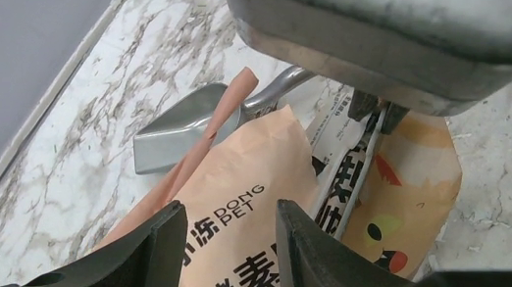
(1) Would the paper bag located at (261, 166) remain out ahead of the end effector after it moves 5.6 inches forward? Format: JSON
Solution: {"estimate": false}
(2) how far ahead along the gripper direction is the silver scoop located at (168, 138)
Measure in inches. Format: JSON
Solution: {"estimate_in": 8.6}
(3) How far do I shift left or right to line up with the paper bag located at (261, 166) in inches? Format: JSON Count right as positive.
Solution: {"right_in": 0.6}
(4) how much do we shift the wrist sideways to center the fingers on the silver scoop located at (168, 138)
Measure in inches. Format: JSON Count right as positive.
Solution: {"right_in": -3.2}
